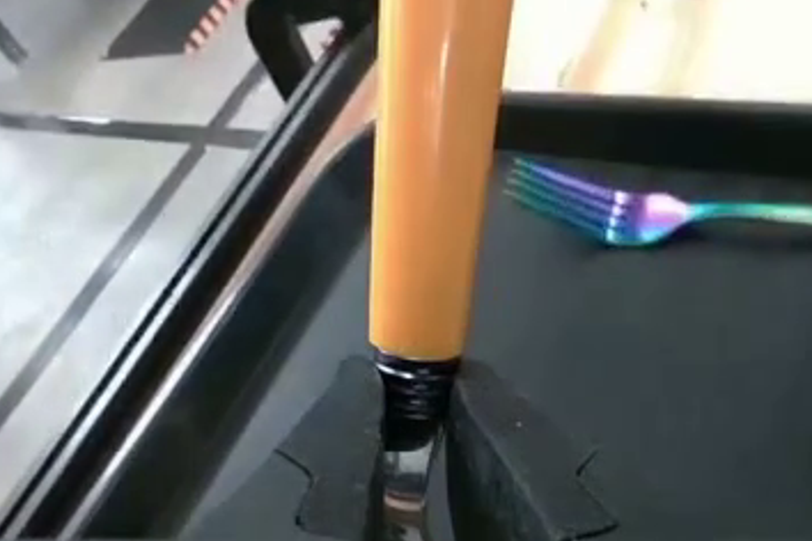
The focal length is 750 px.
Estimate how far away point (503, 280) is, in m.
0.305
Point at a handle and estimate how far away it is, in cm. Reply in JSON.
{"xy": [450, 102], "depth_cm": 9.1}
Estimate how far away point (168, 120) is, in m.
2.264
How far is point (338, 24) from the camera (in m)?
0.452
